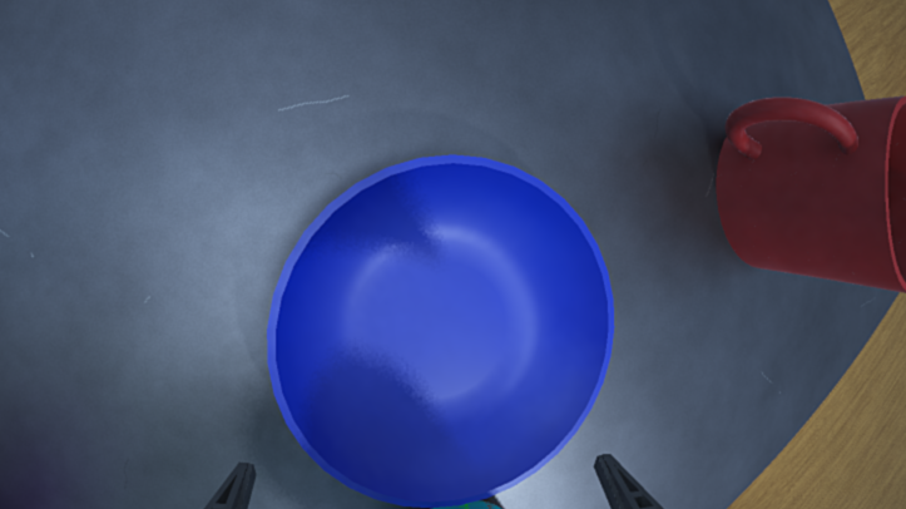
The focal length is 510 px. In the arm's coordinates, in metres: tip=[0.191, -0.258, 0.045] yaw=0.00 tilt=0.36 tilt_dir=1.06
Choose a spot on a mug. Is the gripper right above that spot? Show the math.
Mug: at (833, 189)
Spot straight below the gripper: (386, 392)
Offset right in the picture ~ 0.178 m
Offset up in the picture ~ 0.092 m
Picture right, in the arm's axes = (cos(yaw), sin(yaw)) = (cos(0.00), sin(0.00)) = (1.000, 0.000)
Picture up, in the arm's axes = (-sin(yaw), cos(yaw)) = (0.000, 1.000)
Move = offset right * picture right + offset up * picture up = 0.178 * (1.000, 0.000) + 0.092 * (0.000, 1.000) = (0.178, 0.092) m
Target = tip + move = (0.191, -0.258) + (0.178, 0.092) = (0.369, -0.166) m
Distance to move = sqrt(0.178**2 + 0.092**2) = 0.200 m
Lined up (within 0.02 m)? 0.200 >= 0.02, so no
